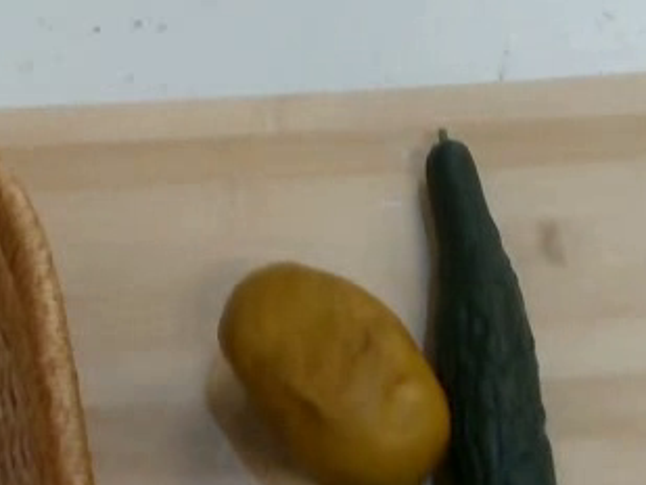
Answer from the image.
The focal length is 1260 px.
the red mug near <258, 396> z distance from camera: Red mug not found.
camera depth of pixel <525, 32>: 56.8 cm.
pixel <494, 70> distance from pixel <134, 270>: 18.5 cm.
pixel of the potato: <337, 375>
